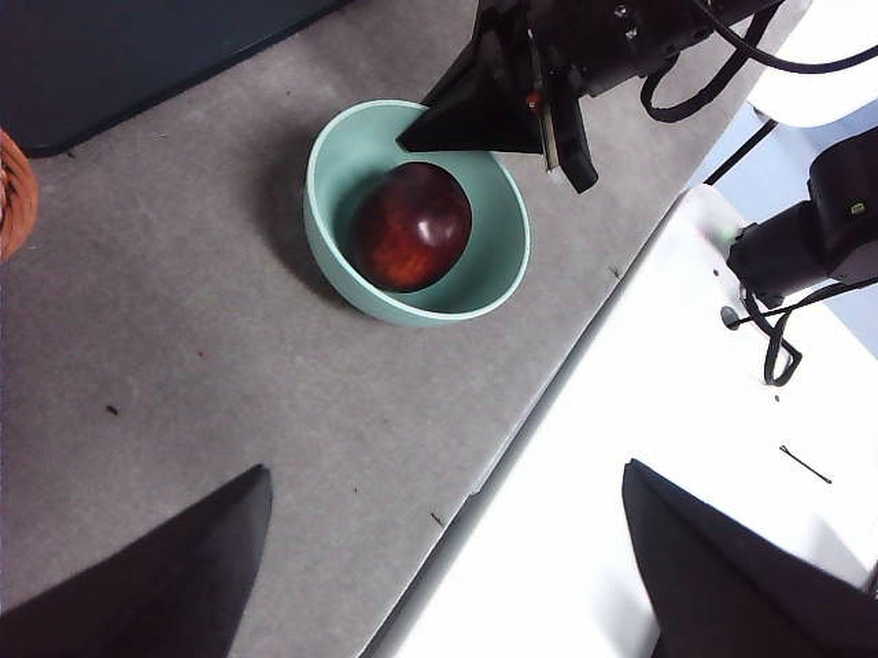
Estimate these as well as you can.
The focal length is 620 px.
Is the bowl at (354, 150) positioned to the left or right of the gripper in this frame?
Left.
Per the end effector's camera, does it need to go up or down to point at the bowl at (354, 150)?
Up.
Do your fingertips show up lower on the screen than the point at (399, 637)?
No.
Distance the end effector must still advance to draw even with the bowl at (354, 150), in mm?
Approximately 233 mm.
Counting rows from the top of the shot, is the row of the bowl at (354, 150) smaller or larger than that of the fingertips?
Smaller.
